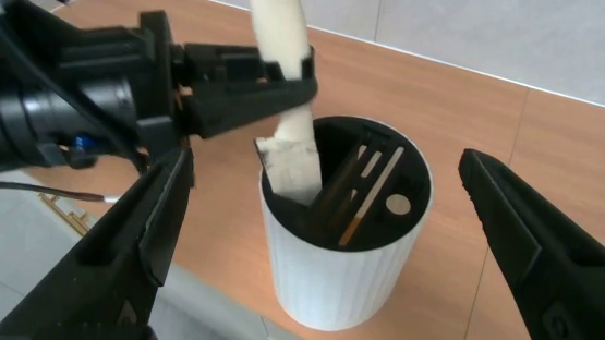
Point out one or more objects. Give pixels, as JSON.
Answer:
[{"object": "holder", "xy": [343, 260]}]

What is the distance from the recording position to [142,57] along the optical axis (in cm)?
21.6

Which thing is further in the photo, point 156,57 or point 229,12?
point 229,12

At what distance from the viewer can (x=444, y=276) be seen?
0.42 m

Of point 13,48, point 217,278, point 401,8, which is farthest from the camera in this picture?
point 401,8

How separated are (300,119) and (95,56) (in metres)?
0.14

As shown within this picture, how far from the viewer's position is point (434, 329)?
1.254ft

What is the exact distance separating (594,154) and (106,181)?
742 millimetres

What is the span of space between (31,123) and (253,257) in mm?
290

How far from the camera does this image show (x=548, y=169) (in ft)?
1.68

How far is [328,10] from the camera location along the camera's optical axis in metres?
0.72

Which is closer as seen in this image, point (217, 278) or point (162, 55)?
point (162, 55)

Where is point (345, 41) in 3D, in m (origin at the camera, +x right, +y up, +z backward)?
(0.090, 0.271, -0.747)

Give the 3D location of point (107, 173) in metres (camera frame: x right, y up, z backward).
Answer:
(-0.308, -0.006, -0.558)

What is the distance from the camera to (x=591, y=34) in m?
0.52

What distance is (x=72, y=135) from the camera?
0.23m

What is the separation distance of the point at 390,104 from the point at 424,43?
150 mm

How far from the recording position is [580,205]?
18.43 inches
